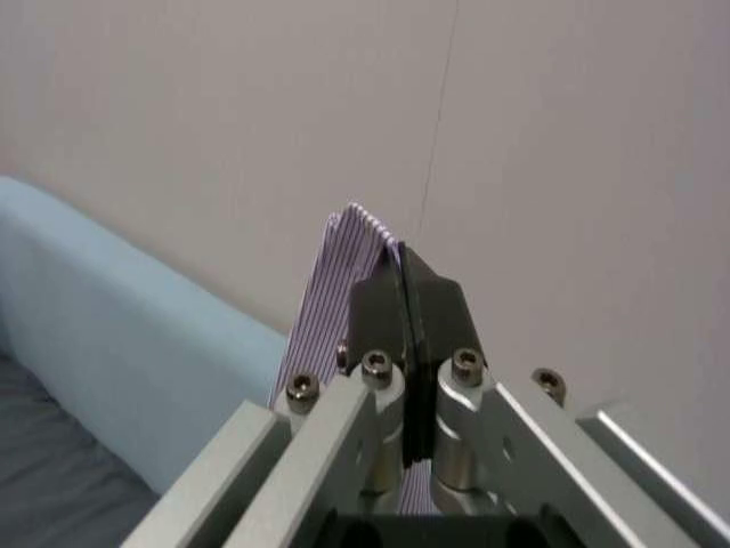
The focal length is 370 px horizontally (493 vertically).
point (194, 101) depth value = 73.4 cm
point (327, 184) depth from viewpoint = 64.4 cm
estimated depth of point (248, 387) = 66.9 cm
